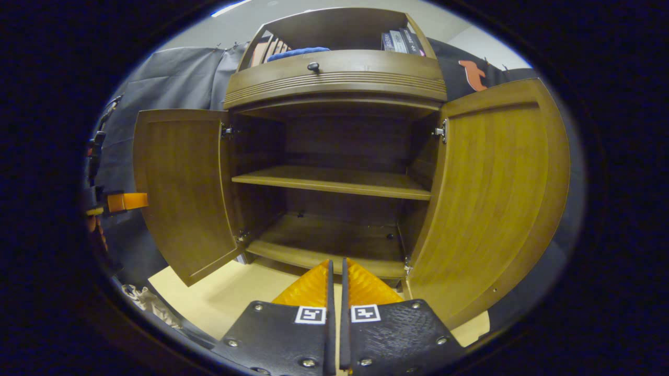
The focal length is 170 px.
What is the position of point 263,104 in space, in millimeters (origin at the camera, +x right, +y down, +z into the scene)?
(-165, -229, 304)

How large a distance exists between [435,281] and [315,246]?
0.411m

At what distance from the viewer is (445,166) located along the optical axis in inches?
10.40

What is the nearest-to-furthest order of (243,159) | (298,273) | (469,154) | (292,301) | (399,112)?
(292,301), (469,154), (399,112), (243,159), (298,273)

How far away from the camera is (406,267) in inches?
15.53

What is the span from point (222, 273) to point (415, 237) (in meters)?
0.669

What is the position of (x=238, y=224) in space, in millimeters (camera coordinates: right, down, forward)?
(-299, 111, 444)

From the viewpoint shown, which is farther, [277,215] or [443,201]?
[277,215]

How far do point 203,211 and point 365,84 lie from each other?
47.4 centimetres

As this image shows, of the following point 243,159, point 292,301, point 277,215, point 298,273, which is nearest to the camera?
point 292,301

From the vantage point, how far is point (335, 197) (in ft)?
2.294

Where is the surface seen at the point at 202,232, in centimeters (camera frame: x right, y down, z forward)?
(-33.1, 11.2, 30.6)

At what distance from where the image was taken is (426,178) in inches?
14.30

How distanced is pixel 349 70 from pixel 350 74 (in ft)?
0.049

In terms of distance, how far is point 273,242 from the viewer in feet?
1.773

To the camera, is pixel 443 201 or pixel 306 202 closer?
pixel 443 201

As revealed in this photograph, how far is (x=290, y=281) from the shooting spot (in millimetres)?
478

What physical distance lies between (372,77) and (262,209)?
57.1cm

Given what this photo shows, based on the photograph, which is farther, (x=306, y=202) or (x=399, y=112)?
(x=306, y=202)

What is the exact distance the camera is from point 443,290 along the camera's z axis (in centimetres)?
19.5

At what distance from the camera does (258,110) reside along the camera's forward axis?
330 mm

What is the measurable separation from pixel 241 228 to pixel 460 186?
1.893 ft

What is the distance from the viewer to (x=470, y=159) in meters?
0.182
